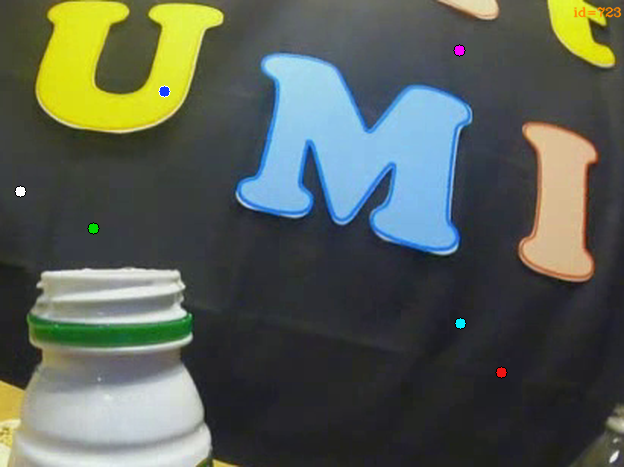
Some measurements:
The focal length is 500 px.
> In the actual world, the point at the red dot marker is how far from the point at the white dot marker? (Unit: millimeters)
roughly 879 mm
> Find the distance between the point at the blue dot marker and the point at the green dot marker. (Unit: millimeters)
roughly 292 mm
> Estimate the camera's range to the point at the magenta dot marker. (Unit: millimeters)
roughly 818 mm
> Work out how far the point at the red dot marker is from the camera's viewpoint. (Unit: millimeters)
roughly 749 mm
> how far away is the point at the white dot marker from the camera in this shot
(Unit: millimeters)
roughly 750 mm
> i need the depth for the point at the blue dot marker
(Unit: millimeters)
roughly 784 mm
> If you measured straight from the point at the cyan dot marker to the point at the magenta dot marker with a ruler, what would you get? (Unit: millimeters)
roughly 526 mm
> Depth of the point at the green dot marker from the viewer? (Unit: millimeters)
roughly 745 mm
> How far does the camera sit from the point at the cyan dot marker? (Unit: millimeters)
roughly 753 mm
